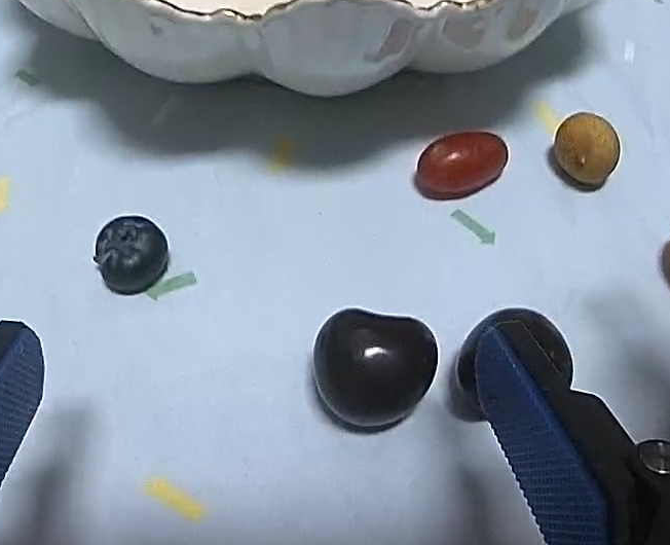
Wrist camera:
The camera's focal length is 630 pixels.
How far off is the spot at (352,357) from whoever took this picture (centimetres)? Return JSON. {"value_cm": 13.9}
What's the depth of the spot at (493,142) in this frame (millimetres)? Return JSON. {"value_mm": 191}
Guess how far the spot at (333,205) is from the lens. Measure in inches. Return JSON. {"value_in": 7.5}
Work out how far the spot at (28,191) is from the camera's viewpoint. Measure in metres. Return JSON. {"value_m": 0.189}
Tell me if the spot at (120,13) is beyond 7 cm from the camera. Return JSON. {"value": true}
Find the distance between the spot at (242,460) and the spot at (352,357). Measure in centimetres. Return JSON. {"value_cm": 3.7}
